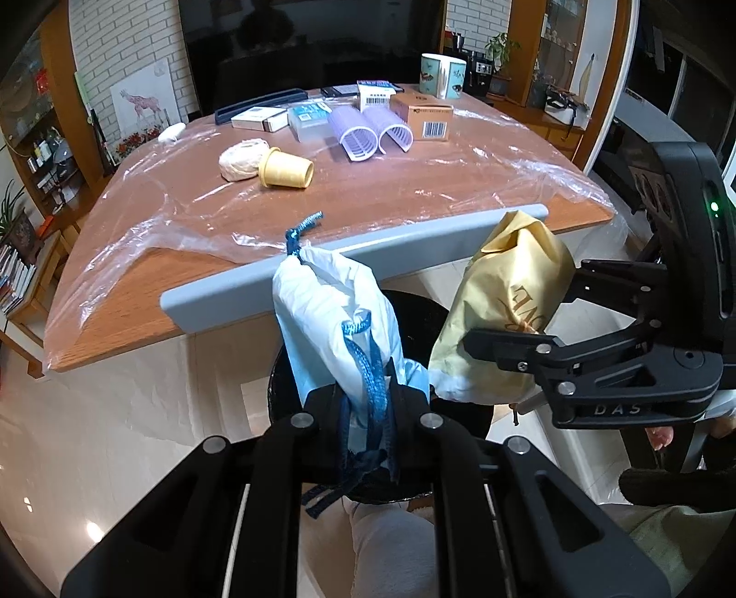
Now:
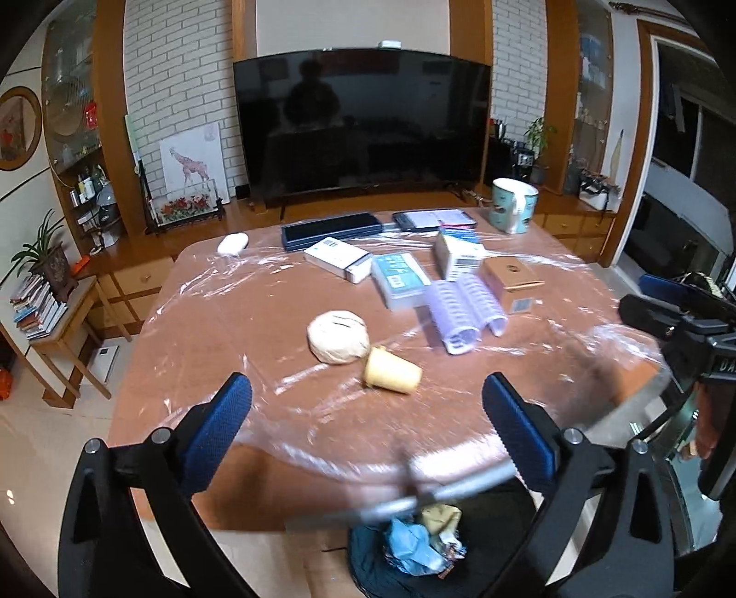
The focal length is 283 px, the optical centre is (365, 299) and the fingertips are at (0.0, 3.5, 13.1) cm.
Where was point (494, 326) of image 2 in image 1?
[398, 138]
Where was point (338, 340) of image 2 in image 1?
[242, 157]
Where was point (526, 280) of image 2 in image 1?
[432, 104]
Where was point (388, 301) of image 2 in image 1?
[299, 134]
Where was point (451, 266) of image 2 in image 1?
[363, 105]
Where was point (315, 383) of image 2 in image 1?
[221, 196]
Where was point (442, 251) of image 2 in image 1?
[357, 100]
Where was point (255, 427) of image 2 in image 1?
[162, 231]
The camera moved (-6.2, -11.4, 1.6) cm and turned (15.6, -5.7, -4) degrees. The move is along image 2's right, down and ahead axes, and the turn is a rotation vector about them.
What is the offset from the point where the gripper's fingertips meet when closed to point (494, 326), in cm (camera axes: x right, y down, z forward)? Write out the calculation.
In image 1: (398, 138)
Lens distortion: too large to triangulate
Depth by eye: about 26.8 cm
Right of the camera: about 13.2 cm
Down from the camera: about 2.7 cm
From the fingertips = (right, down, depth) - fingertips = (13.2, 2.7, 26.8) - (0.0, 3.5, 13.1) = (13.2, -0.8, 13.7) cm
Is that point where the fingertips would close? no
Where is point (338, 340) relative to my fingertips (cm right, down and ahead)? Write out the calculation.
In image 1: (242, 157)
Lens distortion: too large to triangulate
Depth by eye: about 25.1 cm
Right of the camera = (x - centre x) * depth / focal length = (338 - 365) * 25.1 / 283 = -2.4 cm
Down from the camera = (y - centre y) * depth / focal length = (340 - 299) * 25.1 / 283 = 3.6 cm
From the fingertips = (right, down, depth) - fingertips = (-2.4, 3.6, 25.1) - (0.0, 3.5, 13.1) = (-2.4, 0.1, 12.0) cm
Is that point where the fingertips would close? no
